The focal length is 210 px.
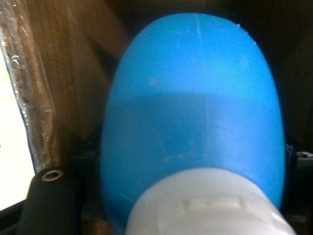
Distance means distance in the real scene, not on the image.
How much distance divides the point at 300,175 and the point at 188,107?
0.160 feet

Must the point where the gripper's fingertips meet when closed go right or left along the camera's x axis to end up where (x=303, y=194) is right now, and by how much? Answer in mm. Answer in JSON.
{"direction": "right", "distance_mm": 40}

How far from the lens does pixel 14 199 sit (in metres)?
0.29

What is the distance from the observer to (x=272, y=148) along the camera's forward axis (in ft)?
0.23

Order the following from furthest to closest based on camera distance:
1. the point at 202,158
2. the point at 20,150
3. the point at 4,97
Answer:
the point at 20,150, the point at 4,97, the point at 202,158

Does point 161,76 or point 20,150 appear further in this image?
point 20,150

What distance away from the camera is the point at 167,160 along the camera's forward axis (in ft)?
0.21

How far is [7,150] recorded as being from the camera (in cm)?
26.1

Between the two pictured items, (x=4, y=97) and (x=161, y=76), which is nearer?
(x=161, y=76)

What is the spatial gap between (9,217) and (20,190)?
0.26 metres

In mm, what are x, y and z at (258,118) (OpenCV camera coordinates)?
(33, 0, 67)

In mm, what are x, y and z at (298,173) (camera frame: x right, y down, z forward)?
(51, 20, 73)

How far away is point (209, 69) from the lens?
0.07 meters

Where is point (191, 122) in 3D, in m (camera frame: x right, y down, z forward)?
(0.010, 0.002, 0.063)

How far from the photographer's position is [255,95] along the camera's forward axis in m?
0.07

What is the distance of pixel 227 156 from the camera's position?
2.44 inches

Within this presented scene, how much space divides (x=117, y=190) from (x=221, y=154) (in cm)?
3.5

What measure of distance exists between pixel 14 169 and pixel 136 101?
27.5cm

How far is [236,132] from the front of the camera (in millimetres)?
64

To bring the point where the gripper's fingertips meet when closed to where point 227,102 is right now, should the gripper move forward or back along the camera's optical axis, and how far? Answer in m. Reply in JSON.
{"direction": "back", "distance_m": 0.047}

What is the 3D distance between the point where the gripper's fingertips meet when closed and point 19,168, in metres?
0.25

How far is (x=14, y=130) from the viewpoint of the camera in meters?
0.25

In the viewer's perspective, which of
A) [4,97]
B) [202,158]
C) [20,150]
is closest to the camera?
[202,158]

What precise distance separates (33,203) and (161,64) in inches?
2.19

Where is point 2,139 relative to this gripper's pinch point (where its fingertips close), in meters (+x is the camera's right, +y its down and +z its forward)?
(-0.198, 0.020, 0.144)

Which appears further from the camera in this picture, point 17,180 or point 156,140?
point 17,180

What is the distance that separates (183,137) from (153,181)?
1.6cm
